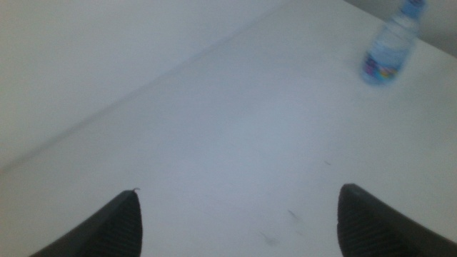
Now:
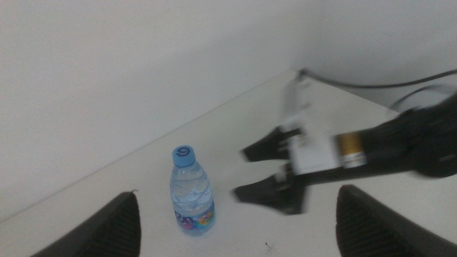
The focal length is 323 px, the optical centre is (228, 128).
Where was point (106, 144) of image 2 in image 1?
[102, 97]
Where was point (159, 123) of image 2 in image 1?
[162, 67]
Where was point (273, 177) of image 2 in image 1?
moved
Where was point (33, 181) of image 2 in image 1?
[19, 146]
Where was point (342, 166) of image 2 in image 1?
moved
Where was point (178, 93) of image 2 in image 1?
[183, 31]
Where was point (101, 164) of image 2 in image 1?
[97, 119]
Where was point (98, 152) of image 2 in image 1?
[93, 106]
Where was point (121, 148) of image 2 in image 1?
[119, 99]
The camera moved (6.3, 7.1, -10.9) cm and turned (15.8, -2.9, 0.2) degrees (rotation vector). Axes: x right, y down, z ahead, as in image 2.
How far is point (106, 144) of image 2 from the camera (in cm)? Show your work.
In image 1: (102, 97)
Lens distortion: small
Corrected for the turn = (102, 97) rotated by (-15.8, 2.9, -0.2) degrees = (119, 187)
Parallax in y = 187 - 144 = 43 px
Pixels from centre = 187 - 128 = 59 px
Depth = (focal length * move down - pixels from centre * move ahead) / parallax = (323 * 7.1 - 59 * (-10.9)) / 43 = (2293.3 - (-643.1)) / 43 = 2936.4 / 43 = 68.3 cm
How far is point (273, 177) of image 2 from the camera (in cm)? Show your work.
In image 1: it moved, so can't triangulate
Depth ~ 38.8 cm
